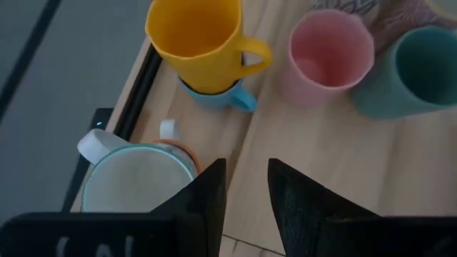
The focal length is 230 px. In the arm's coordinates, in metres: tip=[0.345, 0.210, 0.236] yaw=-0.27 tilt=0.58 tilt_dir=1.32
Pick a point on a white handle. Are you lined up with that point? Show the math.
White handle: pixel (98, 143)
Going straight down, the gripper lands at: (241, 179)
Gap right in the picture ≈ -0.110 m
Gap up in the picture ≈ 0.025 m
Picture right, in the arm's axes = (cos(yaw), sin(yaw)) = (cos(-0.27), sin(-0.27)) = (0.964, -0.267)
Picture up, in the arm's axes = (-sin(yaw), cos(yaw)) = (0.267, 0.964)
Move = gap right * picture right + gap up * picture up = -0.110 * (0.964, -0.267) + 0.025 * (0.267, 0.964) = (-0.099, 0.053) m
New position = tip + move = (0.345, 0.210) + (-0.099, 0.053) = (0.246, 0.263) m
Length of the move = sqrt((-0.099)^2 + 0.053^2) = 0.112 m
Lined up (within 0.02 m)? 0.112 >= 0.02, so no
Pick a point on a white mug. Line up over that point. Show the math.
White mug: pixel (141, 172)
Going straight down, the gripper lands at: (241, 179)
Gap right in the picture ≈ -0.080 m
Gap up in the picture ≈ 0.003 m
Picture right, in the arm's axes = (cos(yaw), sin(yaw)) = (cos(-0.27), sin(-0.27)) = (0.964, -0.267)
Picture up, in the arm's axes = (-sin(yaw), cos(yaw)) = (0.267, 0.964)
Move = gap right * picture right + gap up * picture up = -0.080 * (0.964, -0.267) + 0.003 * (0.267, 0.964) = (-0.076, 0.024) m
New position = tip + move = (0.345, 0.210) + (-0.076, 0.024) = (0.269, 0.234) m
Length of the move = sqrt((-0.076)^2 + 0.024^2) = 0.080 m
Lined up to begin with (within 0.02 m)? 0.080 >= 0.02, so no
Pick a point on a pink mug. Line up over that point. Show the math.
Pink mug: pixel (330, 51)
Going straight down, the gripper lands at: (241, 179)
Gap right in the picture ≈ 0.112 m
Gap up in the picture ≈ 0.153 m
Picture right, in the arm's axes = (cos(yaw), sin(yaw)) = (cos(-0.27), sin(-0.27)) = (0.964, -0.267)
Picture up, in the arm's axes = (-sin(yaw), cos(yaw)) = (0.267, 0.964)
Move = gap right * picture right + gap up * picture up = 0.112 * (0.964, -0.267) + 0.153 * (0.267, 0.964) = (0.149, 0.118) m
New position = tip + move = (0.345, 0.210) + (0.149, 0.118) = (0.494, 0.328) m
Length of the move = sqrt(0.149^2 + 0.118^2) = 0.190 m
Lined up to begin with (within 0.02 m)? 0.190 >= 0.02, so no
